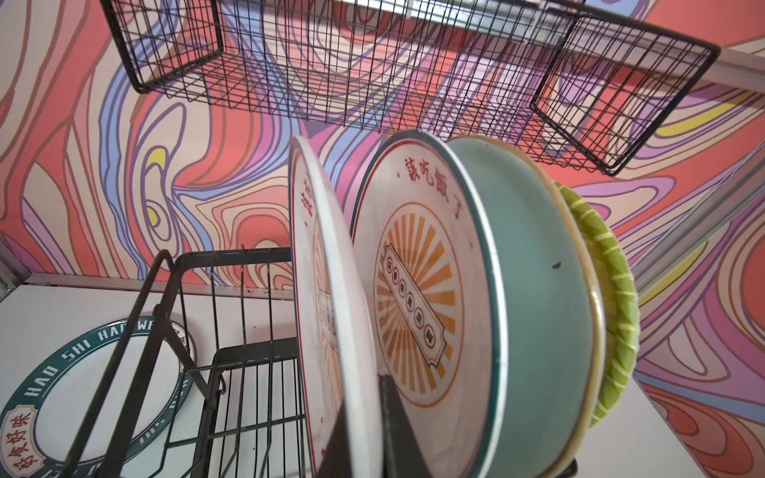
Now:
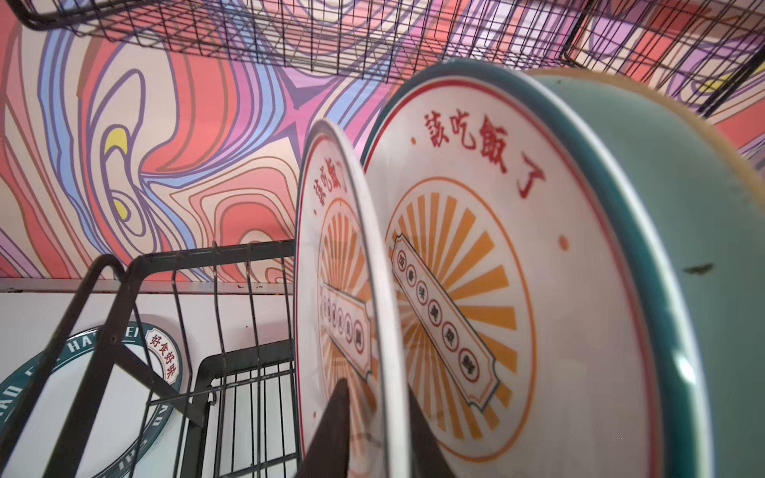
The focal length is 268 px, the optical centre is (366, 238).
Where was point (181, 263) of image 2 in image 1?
[216, 262]
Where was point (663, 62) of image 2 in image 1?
[622, 111]
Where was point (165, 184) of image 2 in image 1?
[192, 196]
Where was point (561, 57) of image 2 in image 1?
[531, 106]
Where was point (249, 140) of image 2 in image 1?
[267, 163]
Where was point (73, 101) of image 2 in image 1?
[126, 126]
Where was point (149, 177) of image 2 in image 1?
[180, 190]
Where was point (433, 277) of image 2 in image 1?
[409, 275]
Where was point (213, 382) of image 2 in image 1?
[224, 373]
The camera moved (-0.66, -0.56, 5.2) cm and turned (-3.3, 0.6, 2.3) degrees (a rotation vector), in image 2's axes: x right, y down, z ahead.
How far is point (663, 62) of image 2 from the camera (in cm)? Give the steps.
Match in image 1: (622, 111)
Lens distortion: small, but non-square pixels can throw off triangulation
Depth by eye ~ 32.2 cm
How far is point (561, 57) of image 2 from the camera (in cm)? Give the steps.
Match in image 1: (531, 106)
Lens distortion: small, but non-square pixels can throw off triangulation
Depth by eye ~ 27.0 cm
